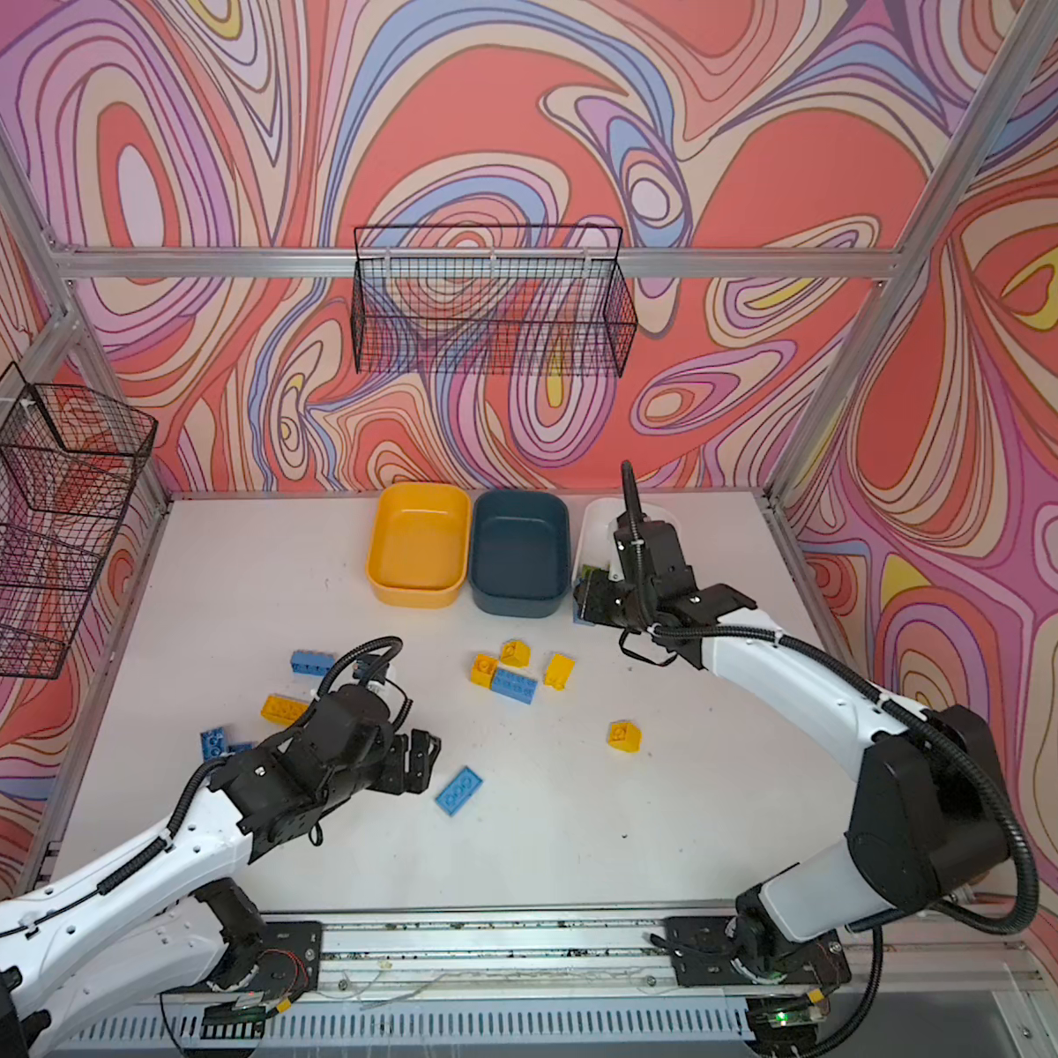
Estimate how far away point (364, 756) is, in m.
0.626
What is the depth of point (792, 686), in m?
0.534
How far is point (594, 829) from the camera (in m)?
0.854
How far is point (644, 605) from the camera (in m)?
0.663
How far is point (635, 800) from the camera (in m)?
0.872
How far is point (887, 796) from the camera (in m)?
0.445
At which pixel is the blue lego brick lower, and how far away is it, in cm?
(465, 785), 87.8 cm
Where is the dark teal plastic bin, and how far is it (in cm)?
(521, 541), 114.9 cm
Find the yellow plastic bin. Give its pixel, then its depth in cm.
(420, 535), 116.2 cm
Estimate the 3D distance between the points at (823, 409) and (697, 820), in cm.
73.7
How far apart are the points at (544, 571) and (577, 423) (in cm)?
28.6
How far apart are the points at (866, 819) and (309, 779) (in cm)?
44.9
